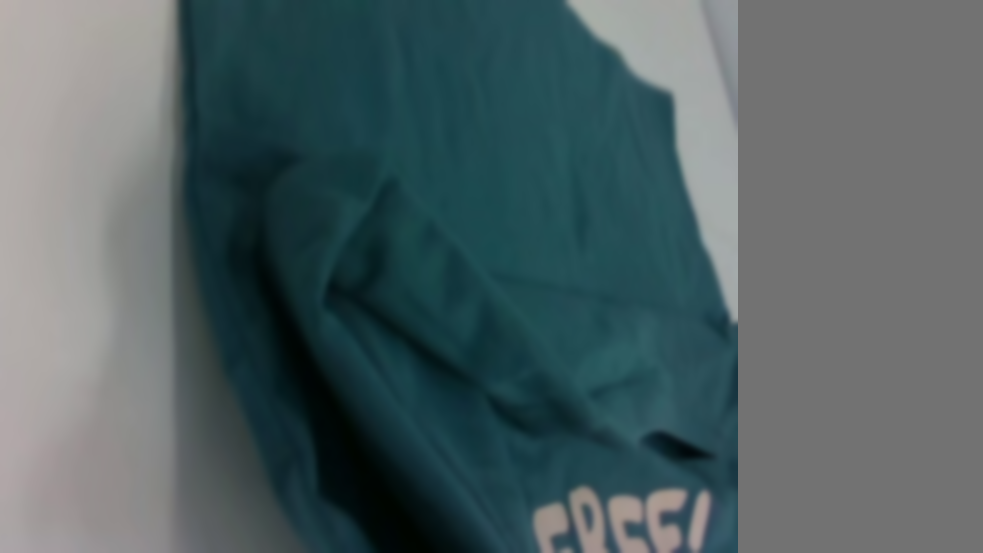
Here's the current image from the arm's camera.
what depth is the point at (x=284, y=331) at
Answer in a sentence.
It's 9.6 in away.

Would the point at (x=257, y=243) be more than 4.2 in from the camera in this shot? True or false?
True.

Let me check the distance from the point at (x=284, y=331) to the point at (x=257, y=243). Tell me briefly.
Roughly 1.3 in in a straight line.

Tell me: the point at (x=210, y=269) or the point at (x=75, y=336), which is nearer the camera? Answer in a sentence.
I'd say the point at (x=75, y=336).

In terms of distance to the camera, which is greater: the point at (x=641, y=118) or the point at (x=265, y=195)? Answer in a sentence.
My answer is the point at (x=641, y=118).

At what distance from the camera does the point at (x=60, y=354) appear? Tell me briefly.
7.5 in from the camera.

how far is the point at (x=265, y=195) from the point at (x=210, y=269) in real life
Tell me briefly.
~1.6 in

